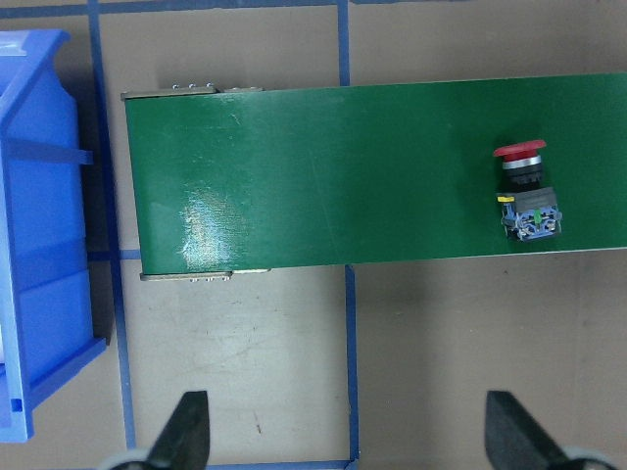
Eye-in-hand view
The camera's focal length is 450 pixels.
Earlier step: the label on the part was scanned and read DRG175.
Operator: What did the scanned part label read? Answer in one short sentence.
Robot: The scanned part label read DRG175.
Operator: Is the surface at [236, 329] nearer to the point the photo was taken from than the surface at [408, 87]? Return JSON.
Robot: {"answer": false}
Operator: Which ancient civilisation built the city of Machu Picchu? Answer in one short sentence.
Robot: Machu Picchu was built by the Inca.
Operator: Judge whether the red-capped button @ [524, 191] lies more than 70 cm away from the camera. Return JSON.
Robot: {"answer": false}
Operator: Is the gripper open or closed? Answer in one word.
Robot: Open
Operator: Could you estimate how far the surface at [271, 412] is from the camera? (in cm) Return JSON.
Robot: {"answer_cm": 48}
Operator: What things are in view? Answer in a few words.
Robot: Blue bin, green board, red push button, blue tape, gripper fingers
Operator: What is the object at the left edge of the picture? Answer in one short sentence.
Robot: It is a blue plastic bin.
